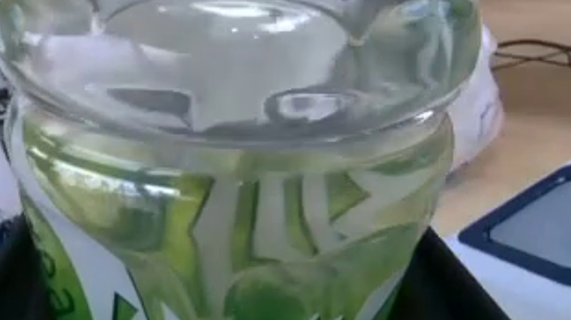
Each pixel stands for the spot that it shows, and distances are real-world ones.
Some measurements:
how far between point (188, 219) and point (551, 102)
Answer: 0.705 m
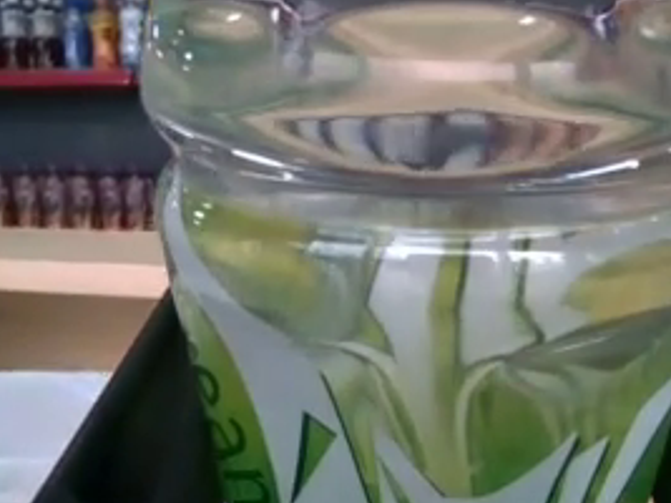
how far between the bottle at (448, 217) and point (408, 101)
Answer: 0.012 m
